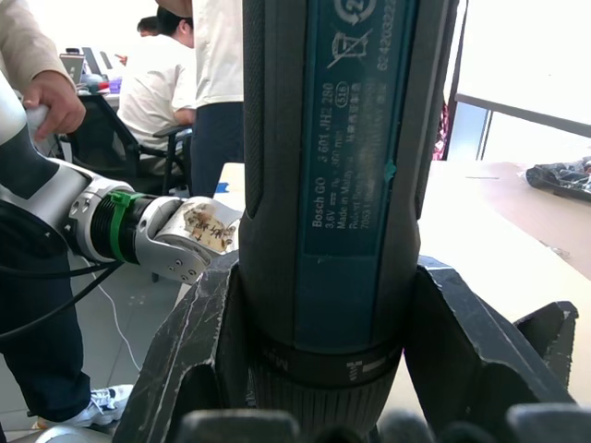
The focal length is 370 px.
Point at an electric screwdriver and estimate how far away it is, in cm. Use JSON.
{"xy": [345, 74], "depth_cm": 5.6}
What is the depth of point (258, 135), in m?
0.062
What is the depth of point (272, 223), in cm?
6.4
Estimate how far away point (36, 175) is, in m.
0.267
